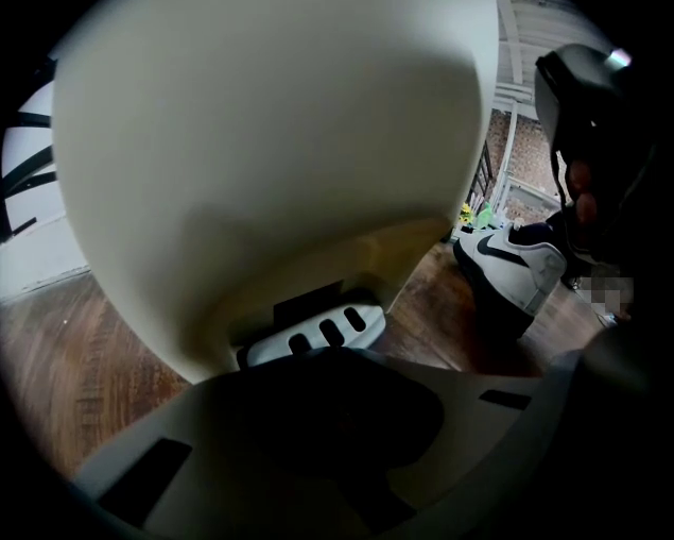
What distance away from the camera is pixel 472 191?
173.2 centimetres

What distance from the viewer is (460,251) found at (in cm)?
33.2

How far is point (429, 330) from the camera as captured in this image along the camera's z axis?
175mm

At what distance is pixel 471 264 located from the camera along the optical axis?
27.9cm

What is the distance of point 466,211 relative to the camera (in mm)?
737

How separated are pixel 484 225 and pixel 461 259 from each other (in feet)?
3.661

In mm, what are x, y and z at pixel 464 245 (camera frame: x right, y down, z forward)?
(314, -61, 331)

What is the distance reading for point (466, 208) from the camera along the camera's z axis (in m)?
0.738

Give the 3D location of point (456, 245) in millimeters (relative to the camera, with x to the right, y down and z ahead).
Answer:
(312, -64, 358)

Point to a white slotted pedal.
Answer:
(317,331)

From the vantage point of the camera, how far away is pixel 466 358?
0.143 m

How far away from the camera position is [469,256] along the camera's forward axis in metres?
0.291
